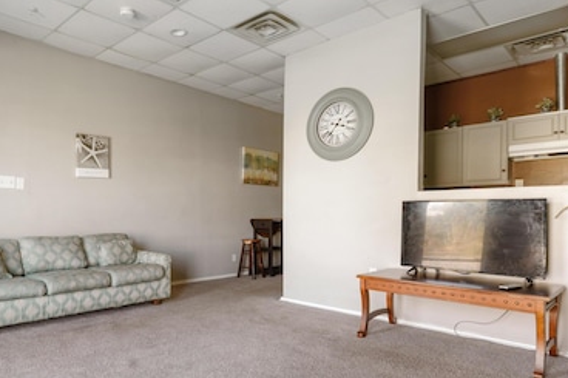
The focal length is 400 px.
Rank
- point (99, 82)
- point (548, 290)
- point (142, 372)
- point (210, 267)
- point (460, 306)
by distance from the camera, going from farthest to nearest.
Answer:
point (210, 267)
point (99, 82)
point (460, 306)
point (548, 290)
point (142, 372)

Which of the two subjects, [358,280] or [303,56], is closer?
[358,280]

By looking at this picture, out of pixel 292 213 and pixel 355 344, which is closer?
pixel 355 344

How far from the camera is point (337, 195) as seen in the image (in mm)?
4530

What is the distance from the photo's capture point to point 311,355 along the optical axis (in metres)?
2.96

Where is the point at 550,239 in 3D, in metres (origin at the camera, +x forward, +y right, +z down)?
(3.51, 2.03, 0.41)

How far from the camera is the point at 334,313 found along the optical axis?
4.28 metres

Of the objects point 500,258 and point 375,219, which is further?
point 375,219

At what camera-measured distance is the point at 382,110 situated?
14.0 feet

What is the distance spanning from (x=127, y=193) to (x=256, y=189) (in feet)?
8.59

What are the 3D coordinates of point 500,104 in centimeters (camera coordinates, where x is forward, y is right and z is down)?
(571, 269, -107)

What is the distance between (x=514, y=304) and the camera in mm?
2957

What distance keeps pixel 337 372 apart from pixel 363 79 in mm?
2944

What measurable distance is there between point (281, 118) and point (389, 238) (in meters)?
4.20

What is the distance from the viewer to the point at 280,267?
710 centimetres

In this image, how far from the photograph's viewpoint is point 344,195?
4.48 metres

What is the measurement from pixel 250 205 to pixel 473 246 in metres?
4.11

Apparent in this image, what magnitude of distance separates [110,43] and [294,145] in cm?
244

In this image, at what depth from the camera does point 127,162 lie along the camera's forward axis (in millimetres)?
5096

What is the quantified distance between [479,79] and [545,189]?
2.85 metres

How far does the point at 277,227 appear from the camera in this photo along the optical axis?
273 inches

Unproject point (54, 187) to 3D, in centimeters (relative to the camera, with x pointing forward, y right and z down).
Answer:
(431, -268, -2)

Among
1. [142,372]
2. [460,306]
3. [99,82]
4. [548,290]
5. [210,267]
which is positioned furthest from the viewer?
[210,267]
